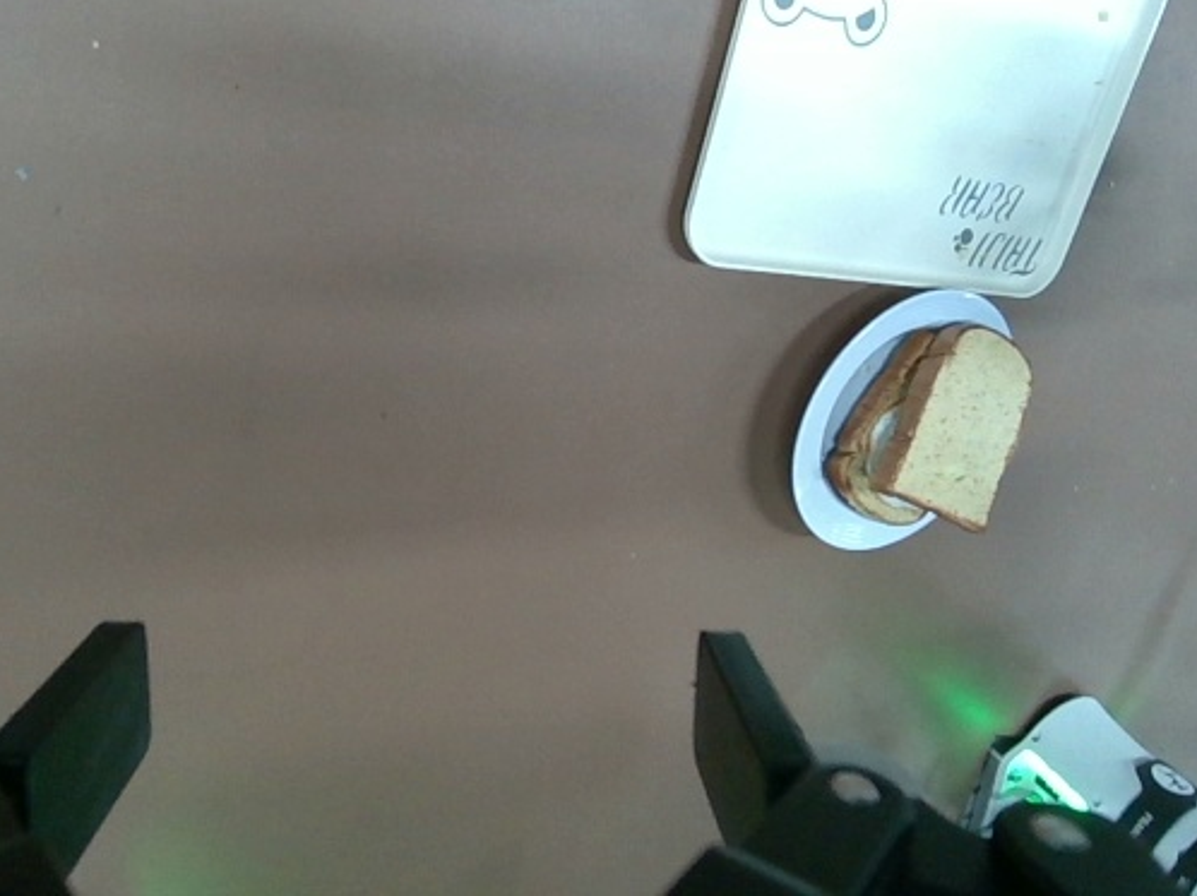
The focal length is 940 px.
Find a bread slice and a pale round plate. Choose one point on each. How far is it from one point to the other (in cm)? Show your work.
Bread slice: pixel (943, 462), depth ≈ 67.5 cm
Pale round plate: pixel (856, 366), depth ≈ 67.5 cm
Gap across the image ≈ 9.5 cm
Depth gap = 67.5 − 67.5 = 0.0 cm
Total distance = √(gap across the image² + depth gap²) = √(9.5² + 0.0²) = 9.5 cm
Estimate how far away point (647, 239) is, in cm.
59.5
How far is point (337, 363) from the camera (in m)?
0.540
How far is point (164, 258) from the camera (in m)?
0.480
